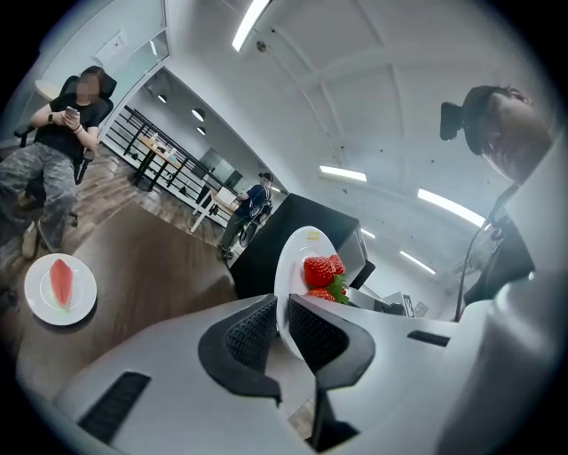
Question: I'd like the distance from the camera to the surface at (290, 214).
[A] 26 cm
[B] 112 cm
[C] 233 cm
[D] 53 cm
Answer: D

Question: How far back from the lens is the surface at (264, 258)?
[A] 50 cm
[B] 100 cm
[C] 13 cm
[D] 25 cm
Answer: A

Question: distance camera the surface at (189, 274)
[A] 41 cm
[B] 89 cm
Answer: A

Question: Work out how far the surface at (388, 211) is from the camera's viewpoint.
[A] 1432 cm
[B] 547 cm
[C] 338 cm
[D] 885 cm
Answer: C

